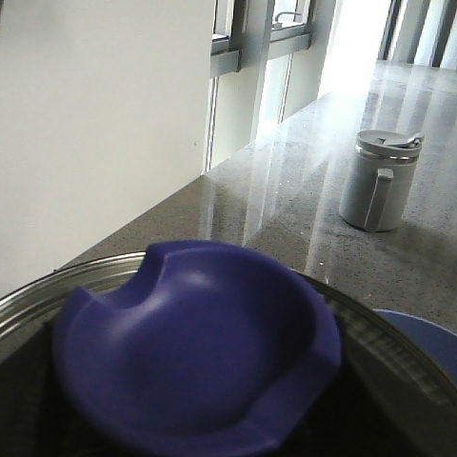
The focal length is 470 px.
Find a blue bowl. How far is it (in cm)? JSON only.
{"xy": [207, 356], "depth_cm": 10.5}
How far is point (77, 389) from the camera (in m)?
0.084
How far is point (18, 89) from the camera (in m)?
0.390
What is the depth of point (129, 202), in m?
0.599
